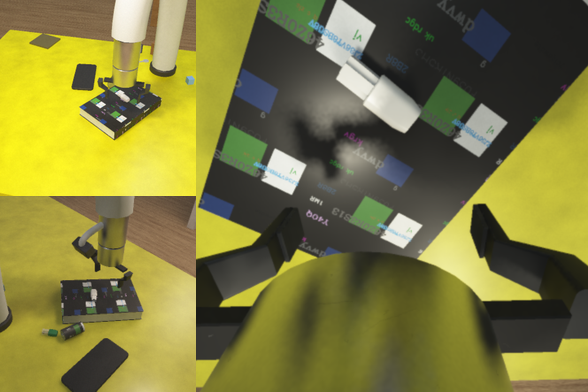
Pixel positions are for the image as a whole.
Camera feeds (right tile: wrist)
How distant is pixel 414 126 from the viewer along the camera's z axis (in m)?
0.14

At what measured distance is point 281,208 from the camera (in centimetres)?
16.6

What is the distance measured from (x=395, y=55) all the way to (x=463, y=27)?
0.03 meters

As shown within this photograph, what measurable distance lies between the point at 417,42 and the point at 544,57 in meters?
0.06

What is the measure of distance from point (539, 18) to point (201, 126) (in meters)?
0.19

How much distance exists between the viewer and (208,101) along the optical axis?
164 millimetres

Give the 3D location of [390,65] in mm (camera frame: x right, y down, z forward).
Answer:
(0, -61, 123)

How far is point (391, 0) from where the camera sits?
11.1 centimetres

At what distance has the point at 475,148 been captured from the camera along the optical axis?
0.14 m

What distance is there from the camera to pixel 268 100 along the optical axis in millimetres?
134

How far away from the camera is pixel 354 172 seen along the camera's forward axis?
15.2 cm

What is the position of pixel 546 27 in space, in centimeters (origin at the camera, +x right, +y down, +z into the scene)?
(6.7, -7.4, 11.2)

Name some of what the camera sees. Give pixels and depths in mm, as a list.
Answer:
- book (431,52): 119 mm
- plug (379,95): 119 mm

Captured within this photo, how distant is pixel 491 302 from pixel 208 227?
21.8cm

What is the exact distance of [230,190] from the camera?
6.35 inches
